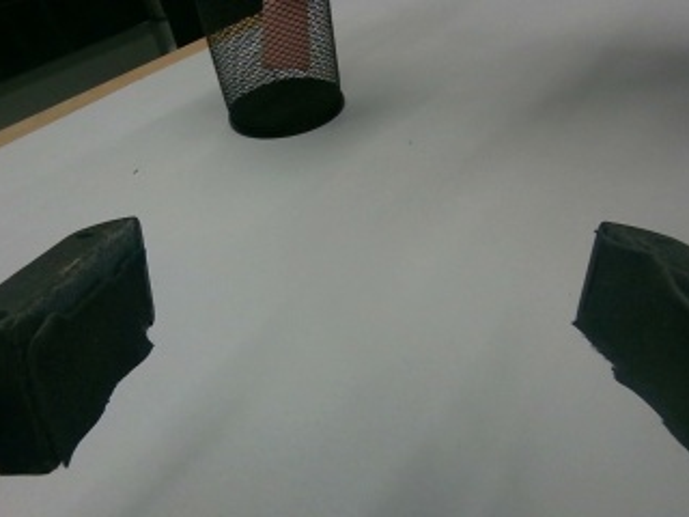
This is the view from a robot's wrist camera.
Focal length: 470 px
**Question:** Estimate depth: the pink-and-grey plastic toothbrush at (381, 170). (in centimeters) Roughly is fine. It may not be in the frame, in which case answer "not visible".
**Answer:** not visible

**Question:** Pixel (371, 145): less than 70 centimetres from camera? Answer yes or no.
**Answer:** Yes

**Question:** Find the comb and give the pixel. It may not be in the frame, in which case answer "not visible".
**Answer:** not visible

